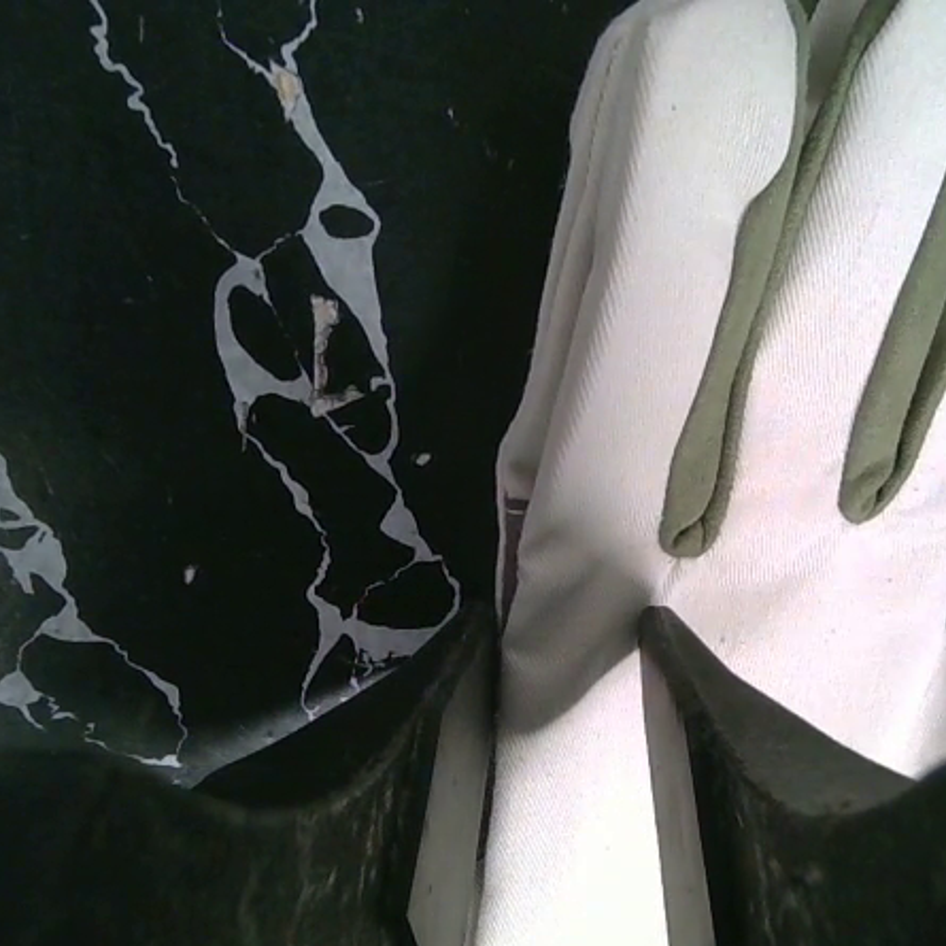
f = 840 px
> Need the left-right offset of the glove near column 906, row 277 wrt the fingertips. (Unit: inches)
Approximately 2.2 in to the right.
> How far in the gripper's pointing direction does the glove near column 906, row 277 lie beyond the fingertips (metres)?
0.036 m forward.
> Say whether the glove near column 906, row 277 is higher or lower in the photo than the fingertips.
In the photo, the glove near column 906, row 277 appears higher than the fingertips.
